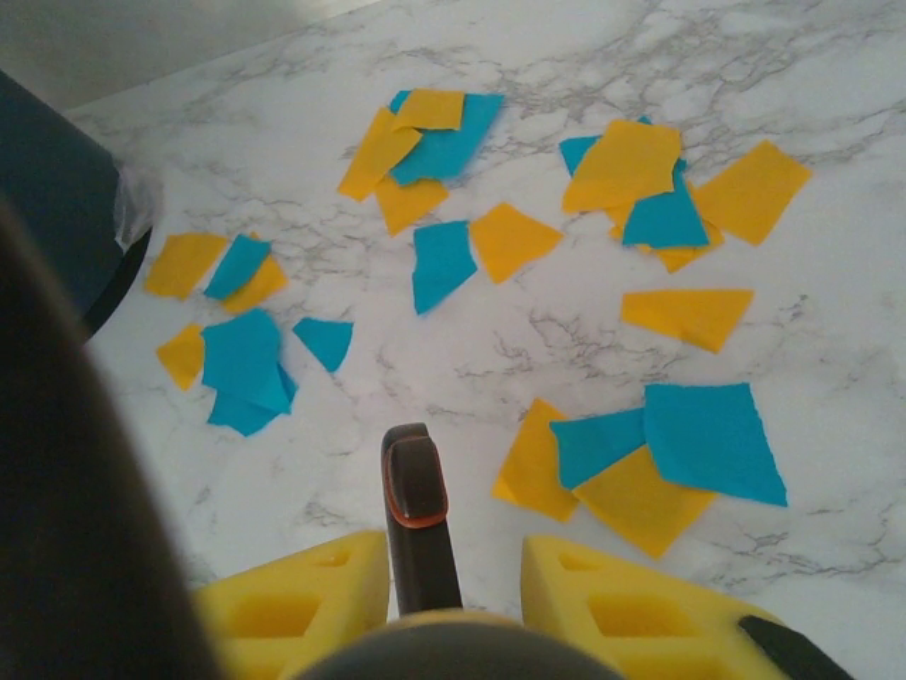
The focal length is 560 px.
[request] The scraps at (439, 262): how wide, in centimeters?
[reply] Approximately 4.3 cm.
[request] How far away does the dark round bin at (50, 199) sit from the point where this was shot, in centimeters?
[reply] Approximately 41.0 cm.
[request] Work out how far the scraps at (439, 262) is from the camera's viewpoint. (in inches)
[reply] Approximately 14.8 in.
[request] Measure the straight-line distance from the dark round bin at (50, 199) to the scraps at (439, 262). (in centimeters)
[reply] Approximately 29.7 cm.
